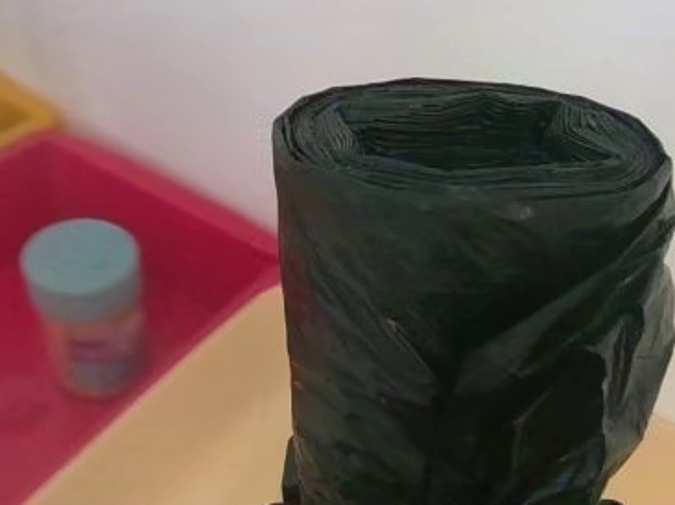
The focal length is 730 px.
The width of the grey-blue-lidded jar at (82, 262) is 4.3 cm.
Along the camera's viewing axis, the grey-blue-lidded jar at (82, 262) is 31.8 cm out.
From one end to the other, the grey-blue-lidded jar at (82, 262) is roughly 8.9 cm.
